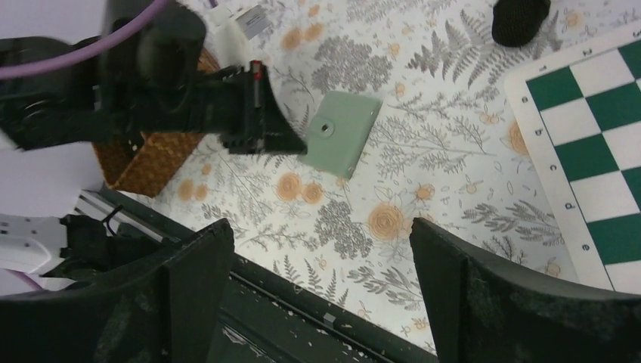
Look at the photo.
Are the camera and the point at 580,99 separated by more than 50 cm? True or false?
False.
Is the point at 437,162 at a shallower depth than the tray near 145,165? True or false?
True.
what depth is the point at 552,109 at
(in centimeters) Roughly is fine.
About 31 cm.
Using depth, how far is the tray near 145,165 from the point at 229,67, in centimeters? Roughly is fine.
About 27 cm.
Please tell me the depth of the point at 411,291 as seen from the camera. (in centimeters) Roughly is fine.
About 34 cm.
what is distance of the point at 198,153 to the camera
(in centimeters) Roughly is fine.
About 56 cm.
